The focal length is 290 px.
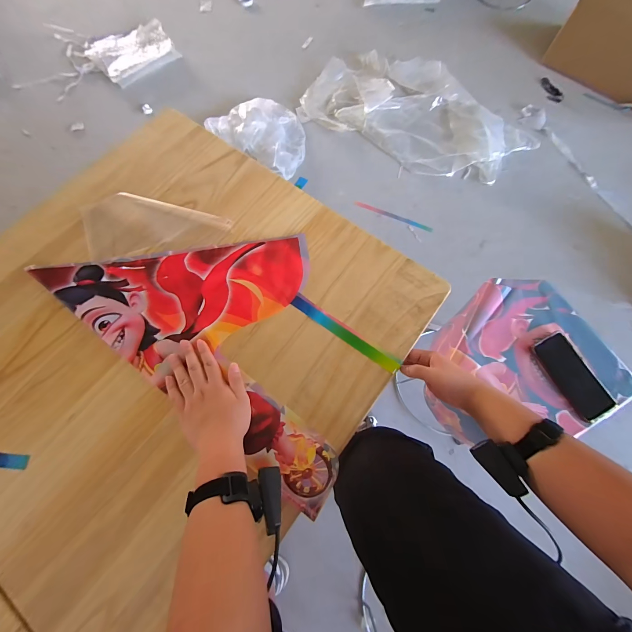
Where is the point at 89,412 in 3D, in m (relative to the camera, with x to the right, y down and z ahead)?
(-0.371, 0.158, 0.474)

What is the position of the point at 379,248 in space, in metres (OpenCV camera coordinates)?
(0.123, -0.131, 0.547)

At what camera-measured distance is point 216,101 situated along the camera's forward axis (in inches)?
60.61

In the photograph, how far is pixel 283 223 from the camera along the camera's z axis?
1.884 feet

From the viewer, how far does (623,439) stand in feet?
3.047

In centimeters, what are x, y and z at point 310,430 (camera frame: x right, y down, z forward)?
(-0.8, 17.9, 45.5)

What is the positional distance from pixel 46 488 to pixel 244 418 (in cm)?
32.0

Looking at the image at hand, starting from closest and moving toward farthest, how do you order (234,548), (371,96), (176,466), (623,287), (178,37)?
(234,548) < (176,466) < (623,287) < (371,96) < (178,37)

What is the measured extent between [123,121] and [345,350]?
154.2cm

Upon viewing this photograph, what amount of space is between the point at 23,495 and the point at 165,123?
75.6 cm

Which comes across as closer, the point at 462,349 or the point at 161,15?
the point at 462,349

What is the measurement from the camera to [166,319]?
1.674 feet

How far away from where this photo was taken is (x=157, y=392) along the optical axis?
475mm

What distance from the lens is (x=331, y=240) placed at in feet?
1.818

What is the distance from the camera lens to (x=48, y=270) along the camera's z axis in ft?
1.765

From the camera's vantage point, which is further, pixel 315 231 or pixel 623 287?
pixel 623 287

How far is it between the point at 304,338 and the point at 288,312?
0.057 m

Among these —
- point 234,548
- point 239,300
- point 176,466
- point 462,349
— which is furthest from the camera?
point 462,349

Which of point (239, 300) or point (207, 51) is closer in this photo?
point (239, 300)

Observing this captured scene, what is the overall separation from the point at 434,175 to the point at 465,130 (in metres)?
0.264

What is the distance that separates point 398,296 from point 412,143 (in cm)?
99.6

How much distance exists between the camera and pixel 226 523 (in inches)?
12.10

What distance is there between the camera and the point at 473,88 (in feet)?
4.942
